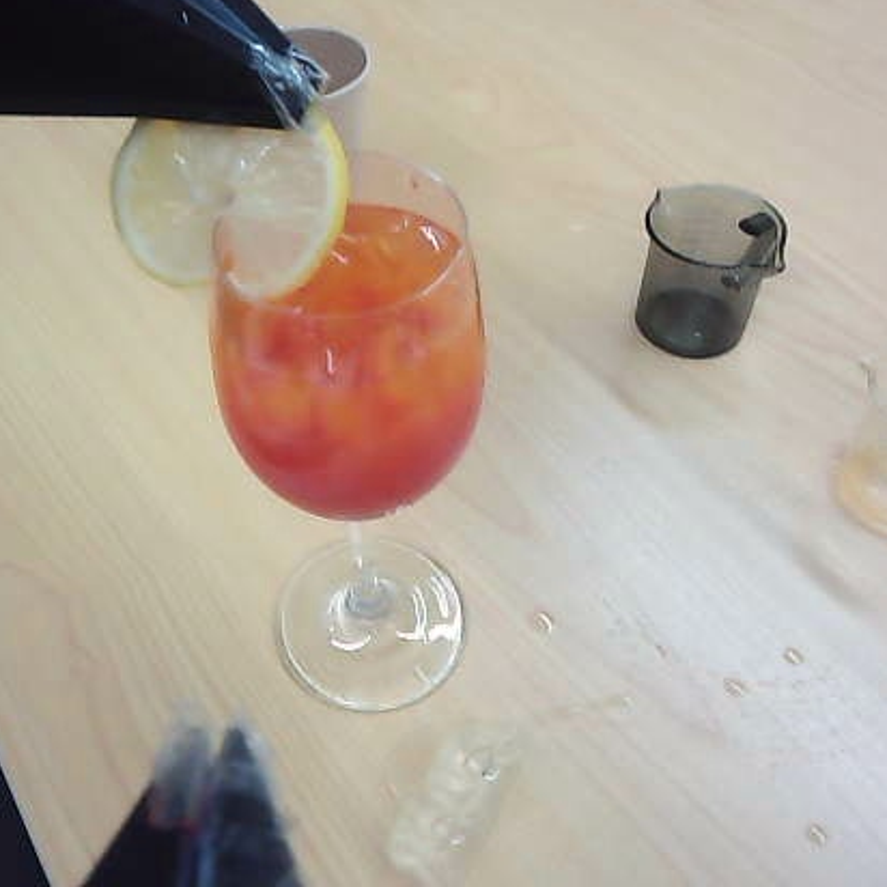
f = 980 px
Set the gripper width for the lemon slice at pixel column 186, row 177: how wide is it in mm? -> Just about 39 mm.
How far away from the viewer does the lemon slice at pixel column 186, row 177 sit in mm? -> It's 244 mm away.
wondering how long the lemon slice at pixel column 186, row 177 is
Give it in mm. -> I'd put the lemon slice at pixel column 186, row 177 at 59 mm.
